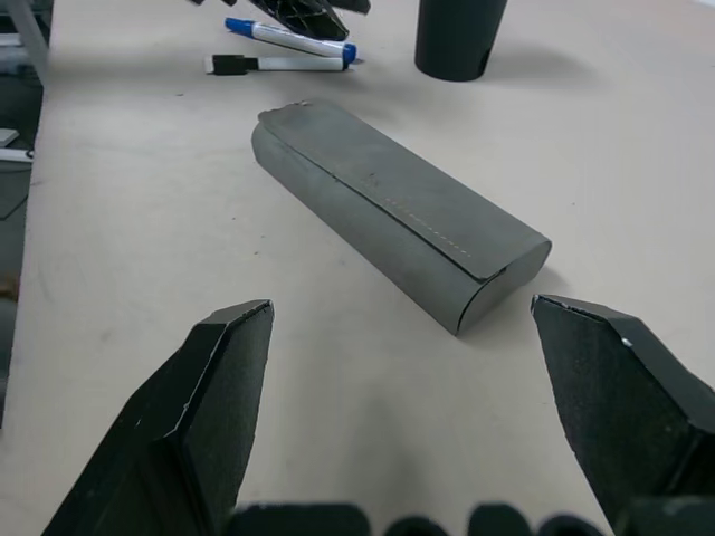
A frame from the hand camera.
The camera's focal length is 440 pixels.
Measured in 3D, the distance from the blue cap near (x=239, y=26) to pixel (x=425, y=39) is 15 cm.
From the camera, the black cap near (x=231, y=65) is more distant than pixel (x=301, y=317) by 13 cm.
Measured point to point, the black cap near (x=231, y=65) and pixel (x=301, y=317) are 22 cm apart.
Judging by eye, the blue cap near (x=239, y=26) is 35 cm from the camera.
A straight line from pixel (x=400, y=93) to pixel (x=287, y=428) would be 25 cm long.
